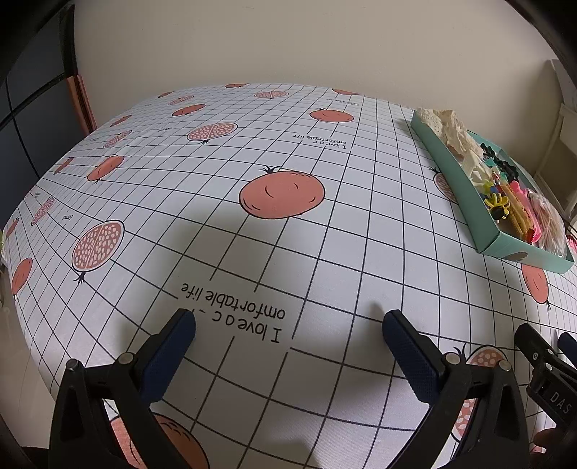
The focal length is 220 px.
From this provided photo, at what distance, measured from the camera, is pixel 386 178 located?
196 millimetres

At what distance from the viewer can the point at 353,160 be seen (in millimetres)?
213

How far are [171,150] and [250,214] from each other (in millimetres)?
179

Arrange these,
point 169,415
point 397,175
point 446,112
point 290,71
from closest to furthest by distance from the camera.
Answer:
point 169,415
point 397,175
point 446,112
point 290,71

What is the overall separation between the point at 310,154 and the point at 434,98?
18.19 inches

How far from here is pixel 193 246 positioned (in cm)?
14.5

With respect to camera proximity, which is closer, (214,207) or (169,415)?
(169,415)

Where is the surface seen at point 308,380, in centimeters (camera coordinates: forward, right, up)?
(9.5, 1.0, -6.5)

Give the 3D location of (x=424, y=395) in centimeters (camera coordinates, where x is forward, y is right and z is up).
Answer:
(5.8, 5.2, -5.5)

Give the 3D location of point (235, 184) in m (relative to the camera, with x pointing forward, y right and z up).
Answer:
(0.186, -0.046, 0.056)

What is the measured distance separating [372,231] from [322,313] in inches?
2.89

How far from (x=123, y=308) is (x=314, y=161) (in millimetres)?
209

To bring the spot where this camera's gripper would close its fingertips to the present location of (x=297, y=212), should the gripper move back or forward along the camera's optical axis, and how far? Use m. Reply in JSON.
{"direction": "forward", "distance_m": 0.034}

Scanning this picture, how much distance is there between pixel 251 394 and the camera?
0.090 meters

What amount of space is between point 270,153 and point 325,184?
76 millimetres

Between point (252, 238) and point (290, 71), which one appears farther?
point (290, 71)

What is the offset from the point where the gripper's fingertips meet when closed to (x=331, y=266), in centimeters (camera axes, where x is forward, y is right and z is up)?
(0.5, 2.8, 2.4)

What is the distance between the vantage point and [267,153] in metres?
0.220

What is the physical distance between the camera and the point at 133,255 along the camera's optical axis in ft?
0.460

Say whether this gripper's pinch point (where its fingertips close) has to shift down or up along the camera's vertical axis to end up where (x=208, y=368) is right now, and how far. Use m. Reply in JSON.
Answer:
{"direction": "down", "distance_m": 0.027}

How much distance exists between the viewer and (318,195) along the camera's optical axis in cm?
17.6

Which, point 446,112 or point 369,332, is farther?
point 446,112

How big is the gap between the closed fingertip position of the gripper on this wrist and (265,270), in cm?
2.5

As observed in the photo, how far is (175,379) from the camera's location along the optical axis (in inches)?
3.60

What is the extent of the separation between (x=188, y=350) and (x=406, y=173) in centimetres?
24.8

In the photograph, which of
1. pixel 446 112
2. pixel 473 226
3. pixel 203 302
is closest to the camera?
pixel 203 302

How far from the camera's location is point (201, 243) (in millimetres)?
147
